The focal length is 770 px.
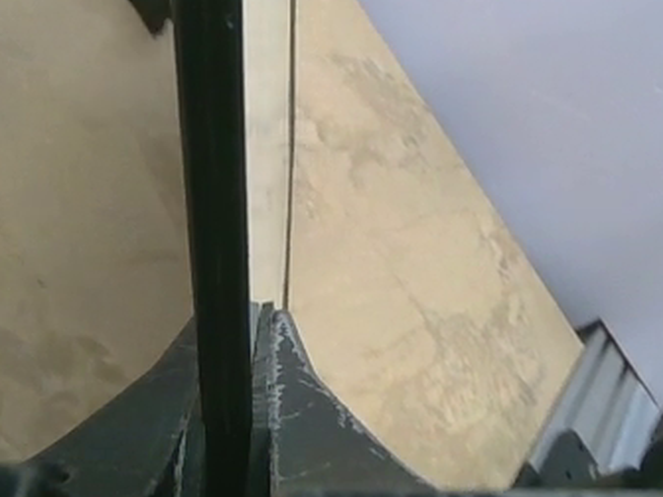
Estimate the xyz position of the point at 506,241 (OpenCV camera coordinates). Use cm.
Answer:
(15.9, -0.7, 71.8)

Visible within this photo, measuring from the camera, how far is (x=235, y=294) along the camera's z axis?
0.265 ft

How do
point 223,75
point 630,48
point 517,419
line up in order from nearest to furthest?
point 223,75
point 517,419
point 630,48

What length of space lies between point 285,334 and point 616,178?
657mm

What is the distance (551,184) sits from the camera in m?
0.75

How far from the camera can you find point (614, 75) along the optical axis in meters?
0.69

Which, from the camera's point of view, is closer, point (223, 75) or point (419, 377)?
point (223, 75)

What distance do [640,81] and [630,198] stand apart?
106 mm

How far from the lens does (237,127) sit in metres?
0.07

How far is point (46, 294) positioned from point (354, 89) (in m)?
0.38

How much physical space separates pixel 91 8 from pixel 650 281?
556 millimetres

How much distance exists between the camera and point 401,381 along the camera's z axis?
0.49 m

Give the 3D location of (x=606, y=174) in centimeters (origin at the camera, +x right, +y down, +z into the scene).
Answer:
(25.4, -7.0, 72.4)

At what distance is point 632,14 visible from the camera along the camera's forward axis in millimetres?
673

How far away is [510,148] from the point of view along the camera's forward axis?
75.6cm

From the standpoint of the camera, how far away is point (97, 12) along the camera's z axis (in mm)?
441

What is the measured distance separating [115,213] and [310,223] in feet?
0.51

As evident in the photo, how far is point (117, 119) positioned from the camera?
41.2 cm

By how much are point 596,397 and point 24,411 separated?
0.52 metres

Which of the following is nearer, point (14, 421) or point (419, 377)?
point (14, 421)

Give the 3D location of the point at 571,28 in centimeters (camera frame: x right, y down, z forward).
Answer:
(21.7, -20.1, 69.9)

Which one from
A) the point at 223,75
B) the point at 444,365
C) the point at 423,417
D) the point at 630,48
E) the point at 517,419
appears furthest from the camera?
the point at 630,48

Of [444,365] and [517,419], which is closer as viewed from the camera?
[444,365]
